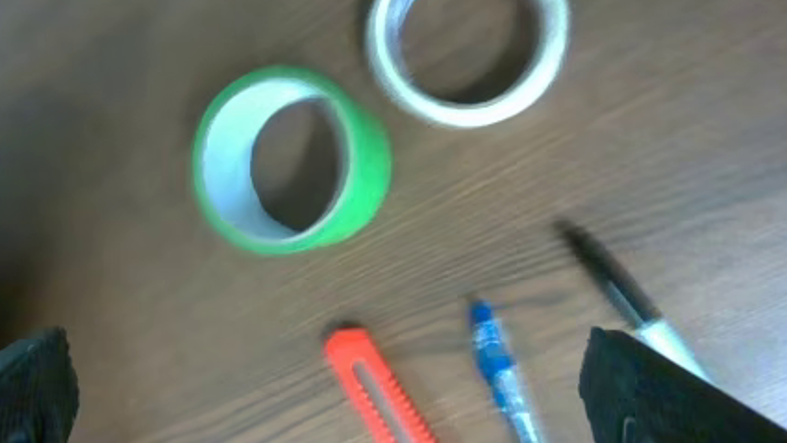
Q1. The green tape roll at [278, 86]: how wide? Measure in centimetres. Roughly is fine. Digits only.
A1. 10

